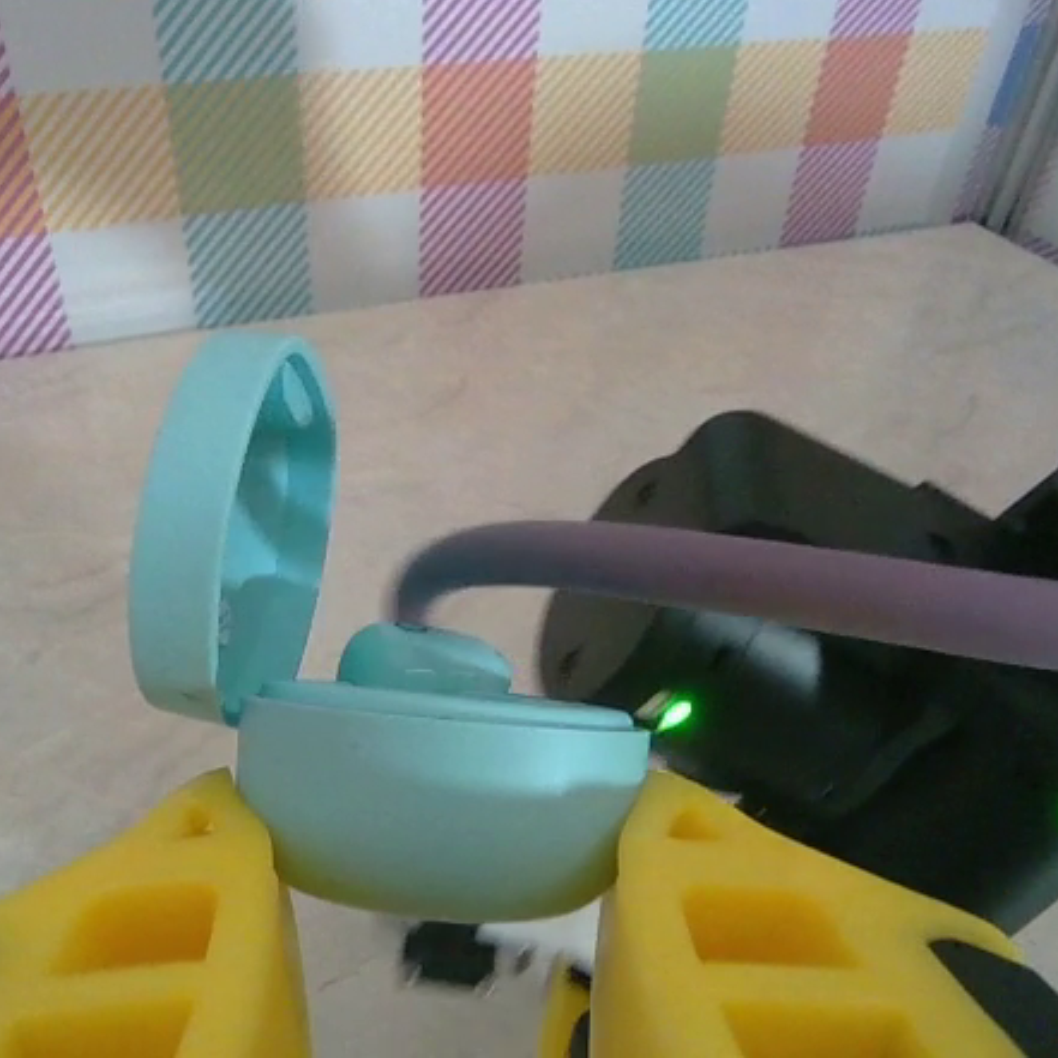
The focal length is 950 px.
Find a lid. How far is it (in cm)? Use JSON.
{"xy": [212, 579], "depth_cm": 7.9}
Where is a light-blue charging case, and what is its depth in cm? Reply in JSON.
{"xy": [421, 792], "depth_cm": 7.2}
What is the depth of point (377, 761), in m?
0.07
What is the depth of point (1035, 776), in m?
0.18
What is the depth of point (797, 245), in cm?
87.2
